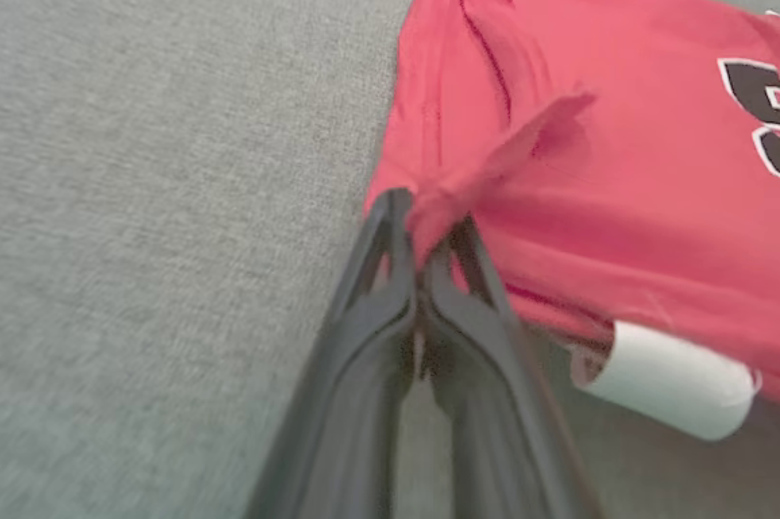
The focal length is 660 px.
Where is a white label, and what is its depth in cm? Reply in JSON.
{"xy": [667, 382], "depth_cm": 11.2}
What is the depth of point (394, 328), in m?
0.08
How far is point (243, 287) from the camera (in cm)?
14.2
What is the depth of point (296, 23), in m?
0.22
